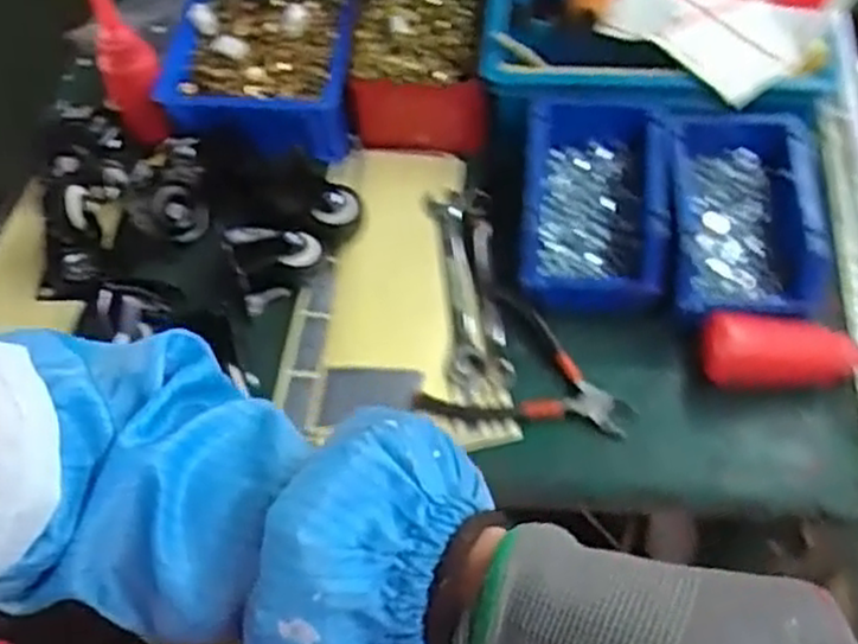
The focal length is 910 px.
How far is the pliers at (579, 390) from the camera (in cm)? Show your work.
Edges: (495, 306), (630, 409)
Real size across the line of sight ≈ 12.0 cm
Size in pixels = √((630 − 495)² + (409 − 306)²) = 170 px
Depth = focal length × real size / size in pixels = 910 × 12.0 / 170 = 64.2 cm
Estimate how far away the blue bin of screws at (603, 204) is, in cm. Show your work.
Edges: (594, 100), (594, 313)
Real size across the line of sight ≈ 16.2 cm
Size in pixels = 313 − 100 = 213 px
Depth = focal length × real size / size in pixels = 910 × 16.2 / 213 = 69.2 cm
